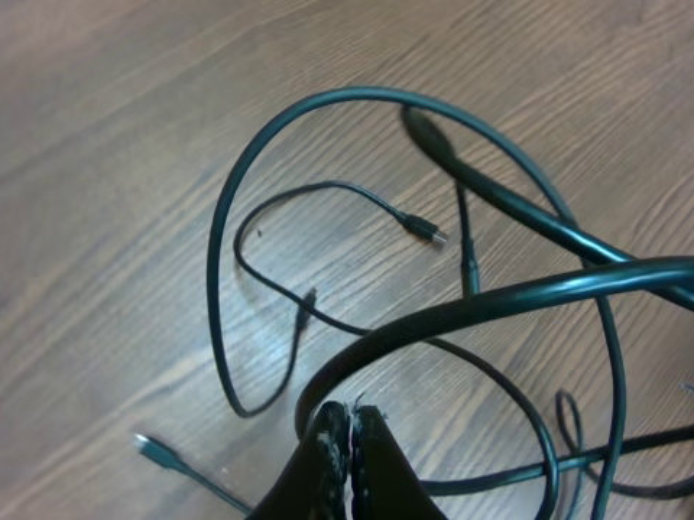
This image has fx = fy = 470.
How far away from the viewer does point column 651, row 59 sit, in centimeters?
It's 52.5 cm away.
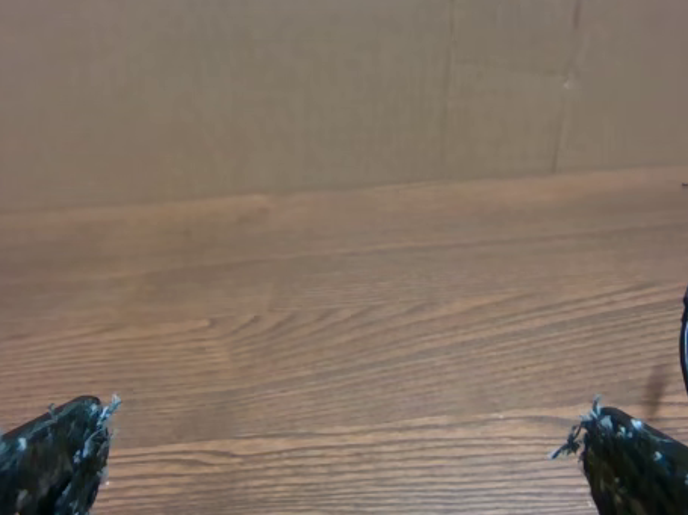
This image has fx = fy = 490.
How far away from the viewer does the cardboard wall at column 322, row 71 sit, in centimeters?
It's 55.6 cm away.
